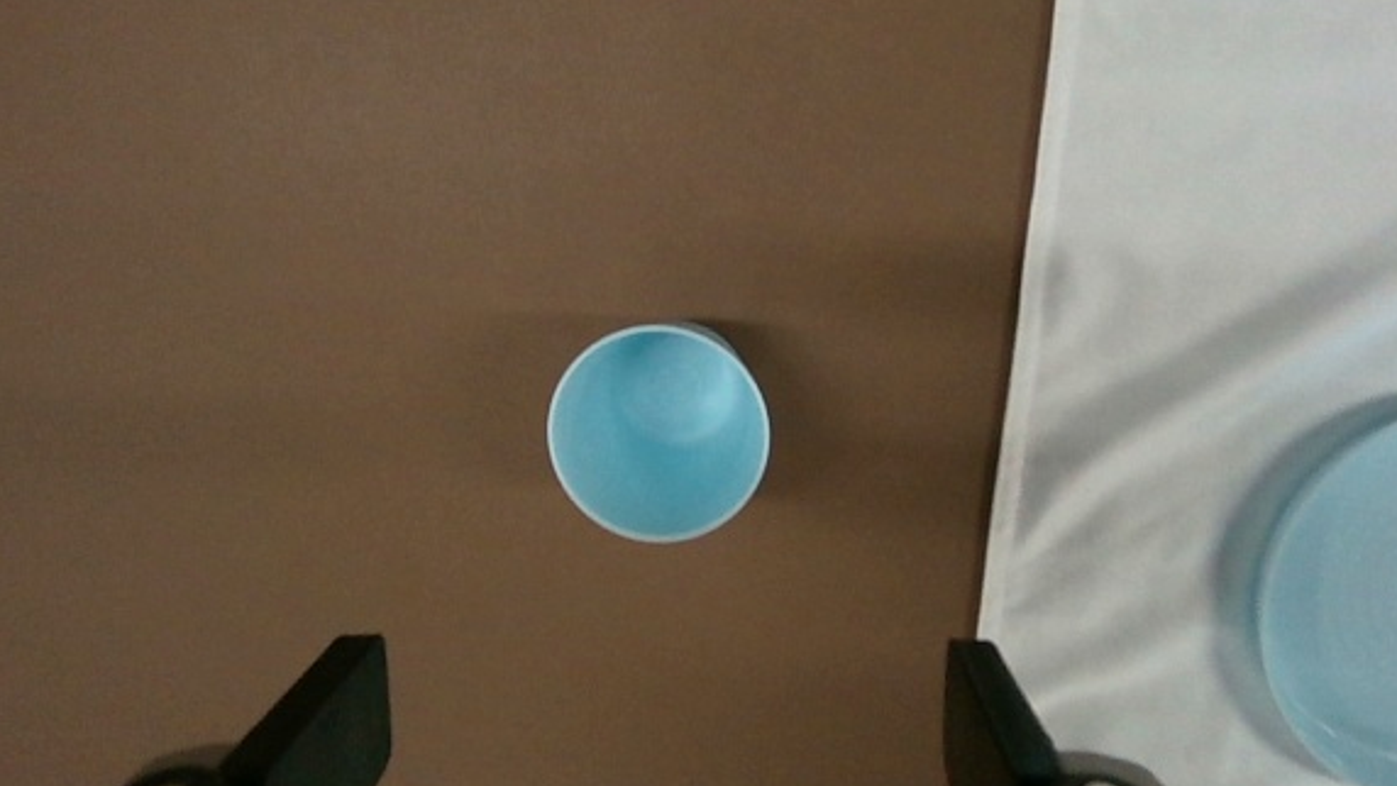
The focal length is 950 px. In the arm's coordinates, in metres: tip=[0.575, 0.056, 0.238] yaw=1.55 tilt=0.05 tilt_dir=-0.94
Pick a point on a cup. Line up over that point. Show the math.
Cup: at (660, 433)
Spot straight below the gripper: (723, 417)
Gap right in the picture ≈ -0.027 m
Gap up in the picture ≈ -0.008 m
Picture right, in the arm's axes = (cos(yaw), sin(yaw)) = (cos(1.55), sin(1.55)) = (0.021, 1.000)
Picture up, in the arm's axes = (-sin(yaw), cos(yaw)) = (-1.000, 0.021)
Move = gap right × picture right + gap up × picture up = -0.027 × (0.021, 1.000) + (-0.008) × (-1.000, 0.021) = (0.007, -0.027) m
Target = tip + move = (0.575, 0.056) + (0.007, -0.027) = (0.582, 0.029) m
Length of the move = √(0.007² + (-0.027)²) = 0.028 m
Already lined up (within 0.02 m)? 0.028 ≥ 0.02, so no
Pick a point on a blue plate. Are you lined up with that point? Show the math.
Blue plate: at (1378, 587)
Spot straight below the gripper: (723, 417)
Gap right in the picture ≈ 0.283 m
Gap up in the picture ≈ -0.080 m
Picture right, in the arm's axes = (cos(yaw), sin(yaw)) = (cos(1.55), sin(1.55)) = (0.021, 1.000)
Picture up, in the arm's axes = (-sin(yaw), cos(yaw)) = (-1.000, 0.021)
Move = gap right × picture right + gap up × picture up = 0.283 × (0.021, 1.000) + (-0.080) × (-1.000, 0.021) = (0.086, 0.281) m
Target = tip + move = (0.575, 0.056) + (0.086, 0.281) = (0.661, 0.337) m
Length of the move = √(0.086² + 0.281²) = 0.294 m
Lined up (within 0.02 m)? 0.294 ≥ 0.02, so no
